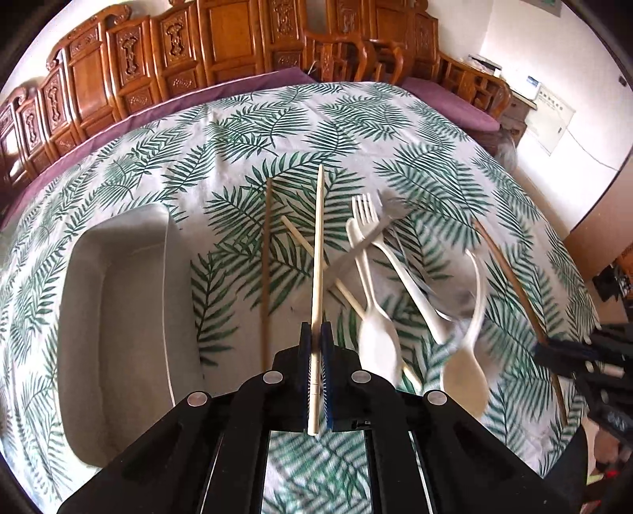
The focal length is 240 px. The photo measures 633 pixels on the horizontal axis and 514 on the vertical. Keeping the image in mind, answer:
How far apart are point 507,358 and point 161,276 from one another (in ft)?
1.107

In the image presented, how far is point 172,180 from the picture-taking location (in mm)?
263

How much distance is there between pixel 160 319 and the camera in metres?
0.174

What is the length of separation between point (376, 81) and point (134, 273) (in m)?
0.870

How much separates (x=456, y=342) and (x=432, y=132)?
38.3 centimetres

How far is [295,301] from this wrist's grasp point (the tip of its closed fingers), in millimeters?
64

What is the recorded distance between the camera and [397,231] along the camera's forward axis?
0.234 m

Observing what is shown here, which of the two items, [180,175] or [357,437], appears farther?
[180,175]

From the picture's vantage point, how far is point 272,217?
23.4 cm

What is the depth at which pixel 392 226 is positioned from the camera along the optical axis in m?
0.237

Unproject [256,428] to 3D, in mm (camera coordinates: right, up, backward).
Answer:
(-17, -45, -56)

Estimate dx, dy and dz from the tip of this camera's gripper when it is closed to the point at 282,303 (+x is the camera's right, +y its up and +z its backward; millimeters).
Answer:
(-27, 8, -60)

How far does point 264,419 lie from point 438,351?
0.536ft

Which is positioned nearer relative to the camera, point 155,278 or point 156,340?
point 156,340

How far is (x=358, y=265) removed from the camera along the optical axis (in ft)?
0.692

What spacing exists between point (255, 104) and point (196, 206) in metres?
0.289

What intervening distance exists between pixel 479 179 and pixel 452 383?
319 millimetres

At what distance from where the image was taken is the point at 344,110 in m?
0.377

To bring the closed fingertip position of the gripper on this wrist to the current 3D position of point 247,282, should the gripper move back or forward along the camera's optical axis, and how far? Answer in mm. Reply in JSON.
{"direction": "forward", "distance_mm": 68}

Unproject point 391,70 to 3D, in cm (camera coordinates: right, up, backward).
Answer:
(25.7, 68.2, -59.9)

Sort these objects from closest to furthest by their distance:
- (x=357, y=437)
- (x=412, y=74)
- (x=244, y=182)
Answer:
(x=357, y=437), (x=244, y=182), (x=412, y=74)

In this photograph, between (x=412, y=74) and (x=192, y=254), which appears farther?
(x=412, y=74)

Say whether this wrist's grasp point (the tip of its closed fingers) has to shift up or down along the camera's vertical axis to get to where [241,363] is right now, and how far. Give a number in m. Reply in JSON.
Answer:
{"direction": "down", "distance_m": 0.035}

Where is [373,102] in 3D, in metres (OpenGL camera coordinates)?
(0.120, 0.347, -0.412)

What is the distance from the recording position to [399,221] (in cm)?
24.1

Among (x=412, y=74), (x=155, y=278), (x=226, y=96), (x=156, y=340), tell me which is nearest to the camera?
(x=156, y=340)

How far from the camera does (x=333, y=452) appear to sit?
135 millimetres
